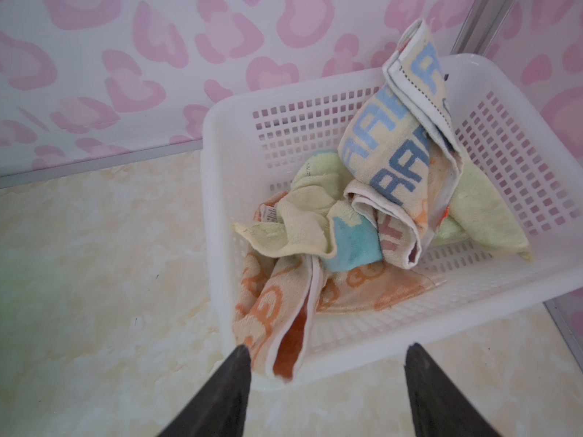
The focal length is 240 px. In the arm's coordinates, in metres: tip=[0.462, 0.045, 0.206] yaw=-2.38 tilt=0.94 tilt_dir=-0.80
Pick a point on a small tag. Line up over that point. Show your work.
Small tag: pixel (268, 211)
Going straight down, the gripper lands at: (324, 356)
Error right in the picture: about -0.062 m
Error up in the picture: about 0.132 m
Picture right, in the arm's axes = (cos(yaw), sin(yaw)) = (cos(-2.38), sin(-2.38)) = (-0.724, -0.690)
Picture up, in the arm's axes = (-sin(yaw), cos(yaw)) = (0.690, -0.724)
Move = error right * picture right + error up * picture up = -0.062 * (-0.724, -0.690) + 0.132 * (0.690, -0.724) = (0.136, -0.053) m
Goal = tip + move = (0.462, 0.045) + (0.136, -0.053) = (0.598, -0.008) m
Distance to move = sqrt(0.136^2 + (-0.053)^2) = 0.146 m
Lined up already (within 0.02 m)? 0.146 >= 0.02, so no
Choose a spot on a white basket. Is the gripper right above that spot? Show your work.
White basket: pixel (266, 129)
Going straight down, the gripper lands at: (324, 356)
Error right in the picture: about -0.069 m
Error up in the picture: about 0.225 m
Picture right, in the arm's axes = (cos(yaw), sin(yaw)) = (cos(-2.38), sin(-2.38)) = (-0.724, -0.690)
Picture up, in the arm's axes = (-sin(yaw), cos(yaw)) = (0.690, -0.724)
Move = error right * picture right + error up * picture up = -0.069 * (-0.724, -0.690) + 0.225 * (0.690, -0.724) = (0.205, -0.115) m
Goal = tip + move = (0.462, 0.045) + (0.205, -0.115) = (0.667, -0.070) m
Distance to move = sqrt(0.205^2 + (-0.115)^2) = 0.235 m
Lined up (within 0.02 m)? 0.235 >= 0.02, so no
